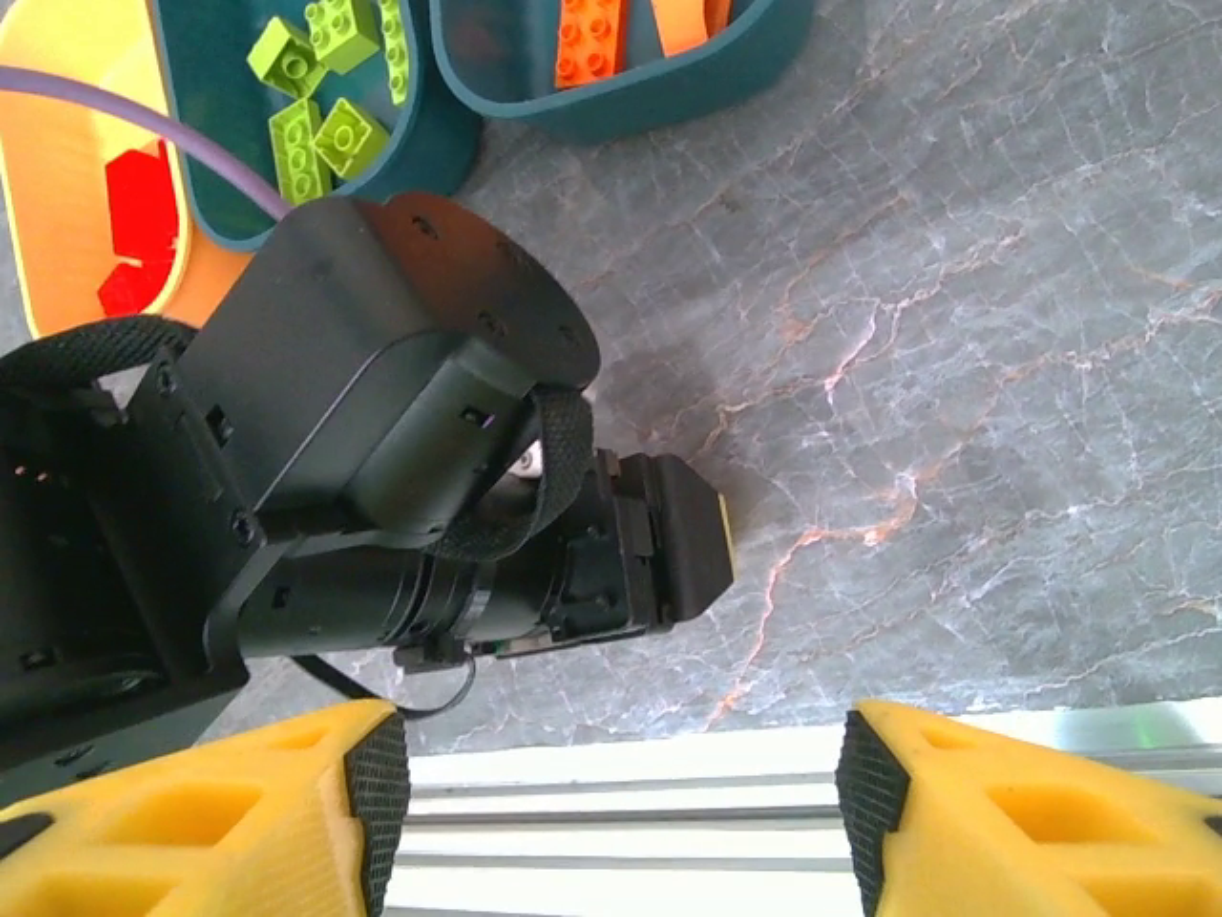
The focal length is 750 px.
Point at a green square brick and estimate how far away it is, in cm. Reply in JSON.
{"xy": [350, 138], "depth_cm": 40.3}
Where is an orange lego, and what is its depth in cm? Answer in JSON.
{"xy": [592, 42], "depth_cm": 34.8}
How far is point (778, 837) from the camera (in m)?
0.323
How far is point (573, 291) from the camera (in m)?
0.366
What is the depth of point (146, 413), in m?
0.155
